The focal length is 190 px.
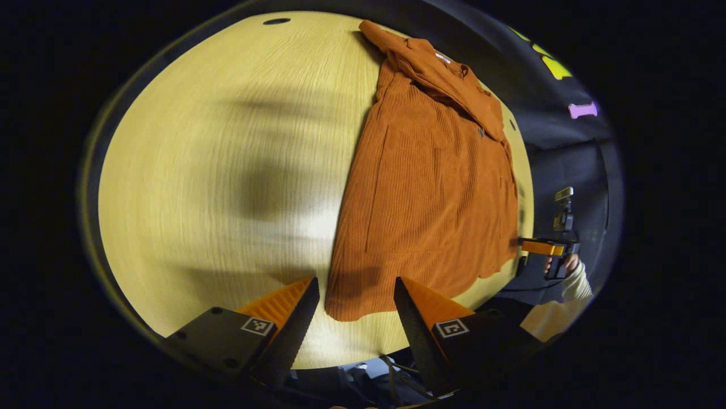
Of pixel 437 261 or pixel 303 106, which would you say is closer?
pixel 303 106

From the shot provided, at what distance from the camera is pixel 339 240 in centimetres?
15.7

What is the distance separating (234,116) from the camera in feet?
0.369

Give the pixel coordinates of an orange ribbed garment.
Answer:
(430, 192)

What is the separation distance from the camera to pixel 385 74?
168mm

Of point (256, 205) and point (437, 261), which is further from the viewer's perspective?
point (437, 261)

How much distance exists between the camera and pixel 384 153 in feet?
0.543

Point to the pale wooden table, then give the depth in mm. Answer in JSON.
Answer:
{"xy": [215, 170], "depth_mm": 110}

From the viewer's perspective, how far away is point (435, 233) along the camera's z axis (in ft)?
0.644

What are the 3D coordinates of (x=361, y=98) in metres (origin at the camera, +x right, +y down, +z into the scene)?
(-0.001, -0.132, 0.162)

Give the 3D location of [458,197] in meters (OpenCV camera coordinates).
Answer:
(0.125, -0.015, 0.213)

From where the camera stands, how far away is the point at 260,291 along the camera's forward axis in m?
0.131

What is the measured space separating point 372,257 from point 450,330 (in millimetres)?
108

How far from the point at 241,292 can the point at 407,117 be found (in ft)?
0.881

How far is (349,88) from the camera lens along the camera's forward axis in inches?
6.16

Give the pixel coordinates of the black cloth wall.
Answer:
(544, 125)

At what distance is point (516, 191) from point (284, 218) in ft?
1.680

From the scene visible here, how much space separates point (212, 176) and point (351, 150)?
0.419ft

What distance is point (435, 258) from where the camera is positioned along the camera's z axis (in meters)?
0.201
